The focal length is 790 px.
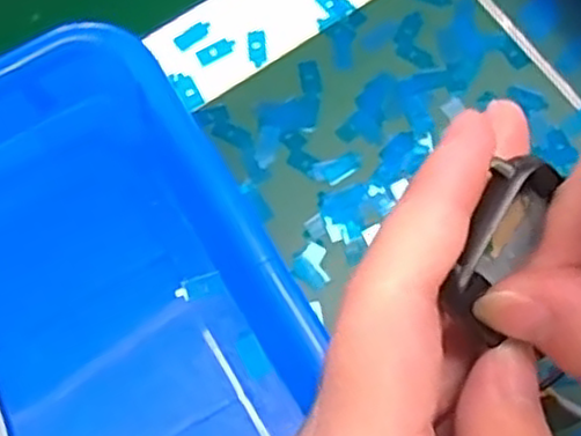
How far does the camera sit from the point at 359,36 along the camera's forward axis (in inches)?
13.12

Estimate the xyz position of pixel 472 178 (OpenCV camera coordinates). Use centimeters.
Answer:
(3.6, -0.8, 15.7)

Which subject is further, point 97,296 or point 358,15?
point 358,15

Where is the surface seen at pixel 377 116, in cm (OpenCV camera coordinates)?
(3.5, -4.1, 32.0)

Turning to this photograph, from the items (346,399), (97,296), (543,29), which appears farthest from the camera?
(543,29)

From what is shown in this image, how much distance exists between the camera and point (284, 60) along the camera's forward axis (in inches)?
13.03

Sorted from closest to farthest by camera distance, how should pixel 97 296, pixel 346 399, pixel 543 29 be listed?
pixel 346 399 < pixel 97 296 < pixel 543 29

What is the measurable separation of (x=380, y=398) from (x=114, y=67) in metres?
0.205

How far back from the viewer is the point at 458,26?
0.334 meters

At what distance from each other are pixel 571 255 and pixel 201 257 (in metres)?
0.168

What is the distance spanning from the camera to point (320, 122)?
320mm

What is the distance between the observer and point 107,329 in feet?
0.972

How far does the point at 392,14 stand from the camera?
336 millimetres

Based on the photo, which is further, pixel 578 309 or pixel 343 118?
pixel 343 118

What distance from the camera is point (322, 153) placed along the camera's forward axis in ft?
1.035

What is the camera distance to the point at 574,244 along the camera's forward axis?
0.158 m

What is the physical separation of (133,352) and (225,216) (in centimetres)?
6.3

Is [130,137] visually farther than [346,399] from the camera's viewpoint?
Yes

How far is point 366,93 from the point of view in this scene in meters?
0.324

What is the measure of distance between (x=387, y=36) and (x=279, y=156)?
0.228ft

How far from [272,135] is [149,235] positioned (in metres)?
0.063

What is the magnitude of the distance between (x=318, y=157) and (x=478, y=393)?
163 mm

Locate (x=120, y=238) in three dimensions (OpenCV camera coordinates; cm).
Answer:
(-6.6, 0.8, 30.5)
